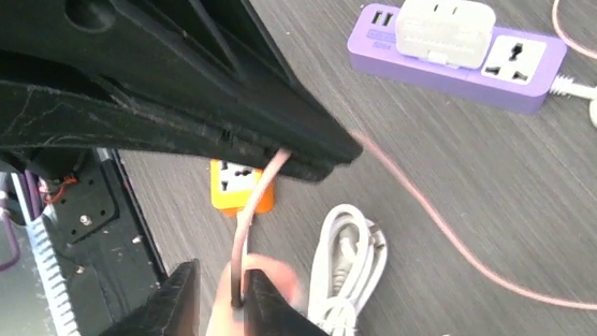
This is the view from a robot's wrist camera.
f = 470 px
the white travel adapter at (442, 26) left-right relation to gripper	Right
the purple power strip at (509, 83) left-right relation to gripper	Right
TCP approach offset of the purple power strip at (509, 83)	8.6 in
